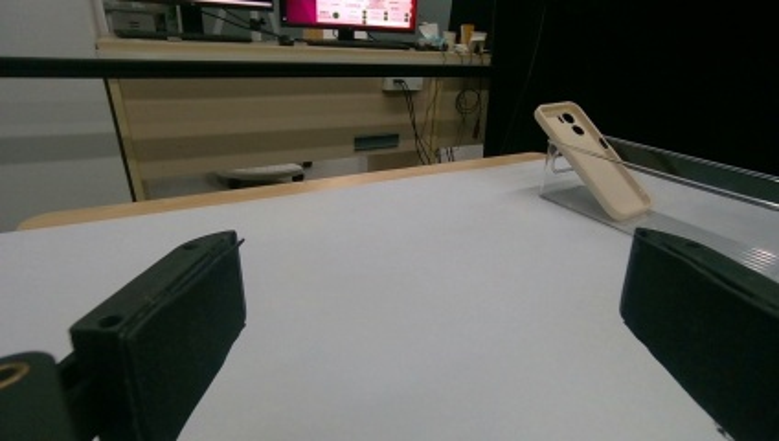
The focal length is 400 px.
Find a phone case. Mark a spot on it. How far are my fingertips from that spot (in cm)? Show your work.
Where the fingertips would meet: at (423, 247), depth ≈ 11.4 cm
Phone case: at (623, 197), depth ≈ 43.5 cm
Ahead = object depth - fingertip depth = 43.5 - 11.4 = 32.1 cm
Right of the fingertips ≈ 24.7 cm
Down from the fingertips ≈ -3.3 cm
Total distance = √(ahead² + right² + down²) = √(32.1² + 24.7² + (-3.3)²) = 40.6 cm
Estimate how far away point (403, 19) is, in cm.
180.1
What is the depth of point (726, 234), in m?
0.404
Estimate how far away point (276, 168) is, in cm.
212.9
